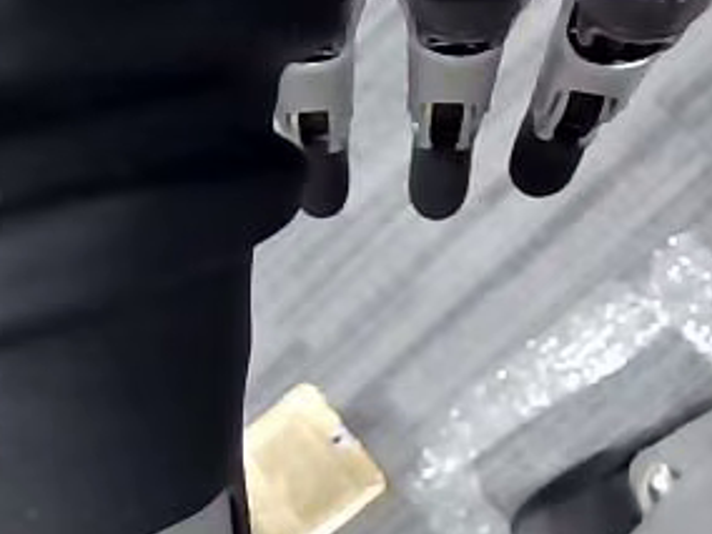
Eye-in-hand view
Question: I want to know how far the spot at 362,324 is from the camera. I need it in cm.
Answer: around 62.6 cm

Question: I want to know how far the spot at 209,21 is from the camera. I need it in cm.
Answer: around 5.2 cm

Question: I want to know how far the spot at 159,171 is from the camera. I need it in cm.
Answer: around 5.1 cm

Question: I want to know how far the spot at 359,497 is from the camera. I need it in cm.
Answer: around 59.4 cm

Question: I want to know how far the spot at 607,407 is from the camera. I need it in cm.
Answer: around 57.2 cm

Question: I want to know how far the spot at 490,429 is from the camera. I need it in cm.
Answer: around 58.5 cm

Question: what is distance between the spot at 309,63 and the spot at 159,171
I need it in cm.
Answer: around 8.2 cm

